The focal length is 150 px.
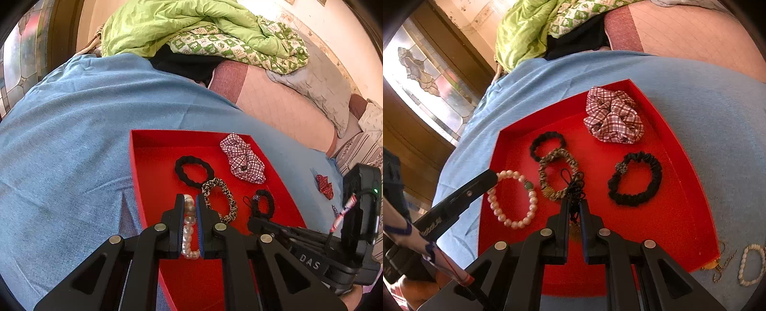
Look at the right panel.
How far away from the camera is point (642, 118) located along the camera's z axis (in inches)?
6.84

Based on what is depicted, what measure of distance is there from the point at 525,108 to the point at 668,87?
297 millimetres

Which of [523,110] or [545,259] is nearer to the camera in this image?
[545,259]

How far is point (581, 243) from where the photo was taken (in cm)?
12.9

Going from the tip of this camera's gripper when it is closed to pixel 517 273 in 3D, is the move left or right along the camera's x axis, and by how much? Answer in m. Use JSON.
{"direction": "left", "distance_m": 0.024}

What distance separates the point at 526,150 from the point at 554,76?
243 mm

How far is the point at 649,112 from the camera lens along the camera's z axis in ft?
0.505

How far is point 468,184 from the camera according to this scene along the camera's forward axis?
116mm

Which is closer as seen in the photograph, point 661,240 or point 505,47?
point 661,240

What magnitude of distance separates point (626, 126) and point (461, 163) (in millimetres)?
400

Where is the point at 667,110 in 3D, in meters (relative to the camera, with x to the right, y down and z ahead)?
(0.137, -0.078, 0.168)

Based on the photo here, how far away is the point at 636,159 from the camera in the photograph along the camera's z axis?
0.141 meters

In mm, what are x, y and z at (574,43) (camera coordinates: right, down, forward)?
(8, -421, 382)

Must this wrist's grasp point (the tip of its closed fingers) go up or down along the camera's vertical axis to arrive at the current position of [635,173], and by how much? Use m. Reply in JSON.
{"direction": "up", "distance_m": 0.028}

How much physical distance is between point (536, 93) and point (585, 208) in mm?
315

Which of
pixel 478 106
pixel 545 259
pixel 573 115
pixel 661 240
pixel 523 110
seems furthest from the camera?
pixel 478 106

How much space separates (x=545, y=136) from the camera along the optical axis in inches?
8.58

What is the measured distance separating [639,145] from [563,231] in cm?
13.0

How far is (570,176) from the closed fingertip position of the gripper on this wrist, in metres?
0.047

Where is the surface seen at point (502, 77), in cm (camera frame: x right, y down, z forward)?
(-31.9, -40.1, 53.4)

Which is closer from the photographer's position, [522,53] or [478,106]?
[522,53]

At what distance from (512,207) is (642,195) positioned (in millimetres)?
159

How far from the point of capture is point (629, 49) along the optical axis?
1.017 ft

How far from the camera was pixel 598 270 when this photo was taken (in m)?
0.108

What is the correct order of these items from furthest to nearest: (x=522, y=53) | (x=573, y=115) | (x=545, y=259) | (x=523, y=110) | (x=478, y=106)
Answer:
(x=478, y=106), (x=522, y=53), (x=523, y=110), (x=573, y=115), (x=545, y=259)

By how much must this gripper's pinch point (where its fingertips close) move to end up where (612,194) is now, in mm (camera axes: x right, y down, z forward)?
(39, -8, 6)

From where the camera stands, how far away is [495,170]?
20.5cm
